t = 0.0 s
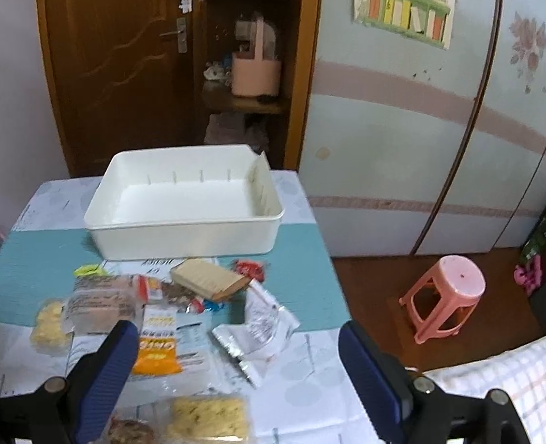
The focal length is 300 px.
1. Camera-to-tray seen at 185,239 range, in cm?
43.7
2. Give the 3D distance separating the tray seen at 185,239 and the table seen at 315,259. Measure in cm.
22.1
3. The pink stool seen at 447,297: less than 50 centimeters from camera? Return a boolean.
false
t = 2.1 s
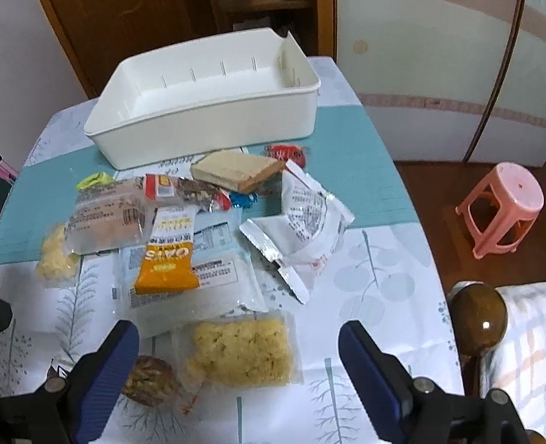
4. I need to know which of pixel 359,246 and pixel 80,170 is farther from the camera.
pixel 80,170
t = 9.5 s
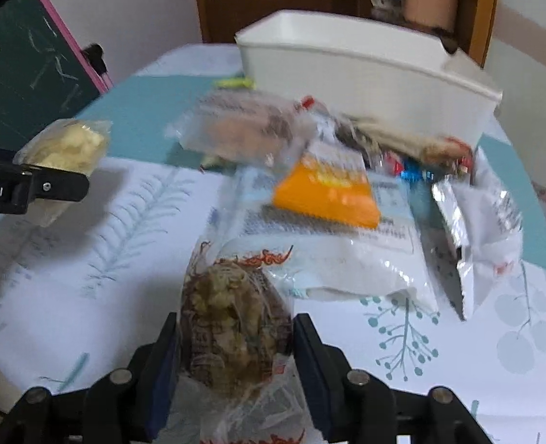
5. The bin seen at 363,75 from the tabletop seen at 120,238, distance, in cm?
28.4
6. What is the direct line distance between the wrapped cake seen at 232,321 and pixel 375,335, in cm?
10.6
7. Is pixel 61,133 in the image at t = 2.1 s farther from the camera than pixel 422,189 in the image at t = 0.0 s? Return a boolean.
false
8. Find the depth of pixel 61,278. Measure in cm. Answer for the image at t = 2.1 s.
29.7
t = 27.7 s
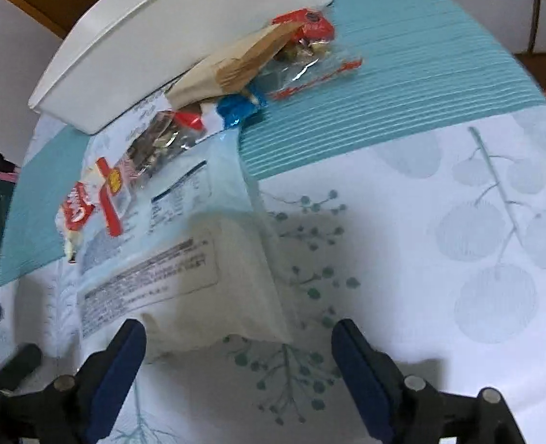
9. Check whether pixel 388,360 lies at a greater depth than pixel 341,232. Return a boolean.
false
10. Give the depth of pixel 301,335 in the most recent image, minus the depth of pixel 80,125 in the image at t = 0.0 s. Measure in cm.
-127.1
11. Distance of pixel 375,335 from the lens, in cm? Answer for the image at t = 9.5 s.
16.3
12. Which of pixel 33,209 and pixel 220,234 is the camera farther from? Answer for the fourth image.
pixel 33,209
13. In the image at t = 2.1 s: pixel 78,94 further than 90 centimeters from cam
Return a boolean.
true
